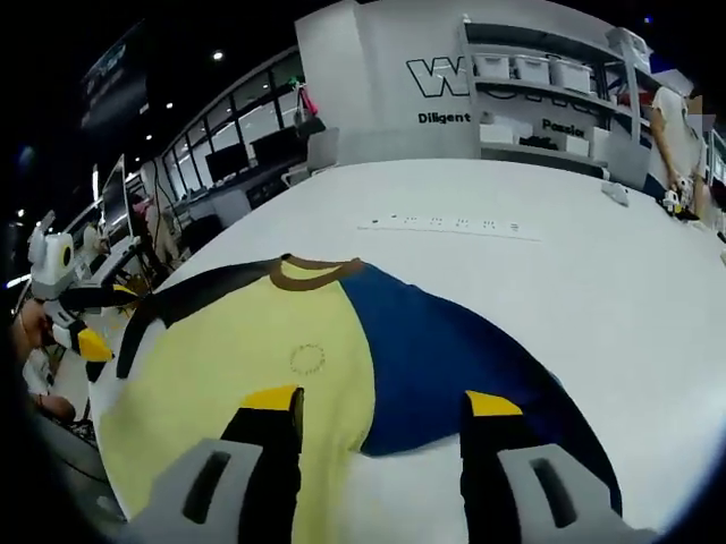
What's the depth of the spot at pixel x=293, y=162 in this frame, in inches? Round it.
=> The depth is 84 in.
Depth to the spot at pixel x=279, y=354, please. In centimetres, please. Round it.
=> It's roughly 20 cm from the lens.
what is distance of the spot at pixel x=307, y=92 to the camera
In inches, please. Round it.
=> I'd estimate 73 in.
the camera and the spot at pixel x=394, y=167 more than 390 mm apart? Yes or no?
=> Yes.
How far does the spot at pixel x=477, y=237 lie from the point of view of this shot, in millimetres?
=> Around 313 mm.
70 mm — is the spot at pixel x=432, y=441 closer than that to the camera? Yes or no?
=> No.
